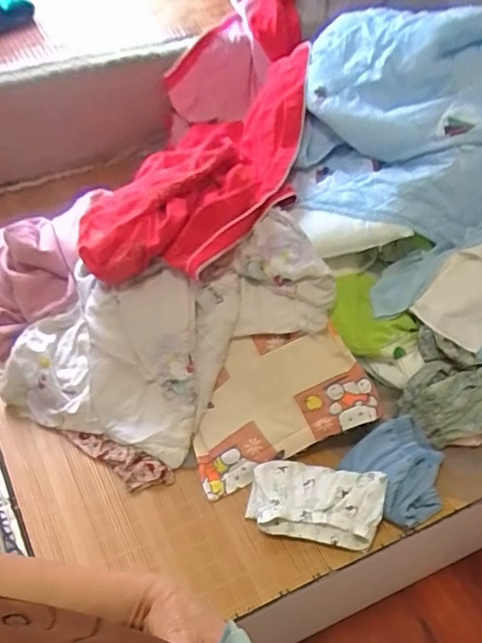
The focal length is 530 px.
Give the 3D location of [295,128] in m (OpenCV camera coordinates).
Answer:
(0.122, -0.351, 1.249)

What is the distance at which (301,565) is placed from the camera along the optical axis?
927 mm

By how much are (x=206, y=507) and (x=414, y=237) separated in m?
0.686

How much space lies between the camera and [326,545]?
0.929 meters

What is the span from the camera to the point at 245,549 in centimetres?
98.0

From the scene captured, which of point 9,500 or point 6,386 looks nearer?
point 9,500

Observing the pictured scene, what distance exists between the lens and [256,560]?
37.47 inches

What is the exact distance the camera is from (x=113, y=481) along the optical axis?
111.7 centimetres

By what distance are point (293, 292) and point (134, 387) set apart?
39.0 cm

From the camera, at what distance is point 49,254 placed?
1356 mm

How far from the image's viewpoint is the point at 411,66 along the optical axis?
3.869 feet

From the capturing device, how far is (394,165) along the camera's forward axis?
4.000 ft

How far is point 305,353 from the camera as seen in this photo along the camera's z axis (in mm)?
1108

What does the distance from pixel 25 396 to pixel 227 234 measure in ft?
1.834

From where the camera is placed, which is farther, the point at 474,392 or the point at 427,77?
the point at 427,77

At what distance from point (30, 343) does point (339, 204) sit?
2.322ft

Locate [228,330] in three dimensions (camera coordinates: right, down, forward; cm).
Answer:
(-1.8, 3.2, 115.1)

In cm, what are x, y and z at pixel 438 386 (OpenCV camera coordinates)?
(40.4, 13.2, 107.0)

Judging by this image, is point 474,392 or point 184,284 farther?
point 184,284

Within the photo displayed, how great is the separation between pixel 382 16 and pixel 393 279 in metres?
0.476

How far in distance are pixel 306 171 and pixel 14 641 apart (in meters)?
1.127
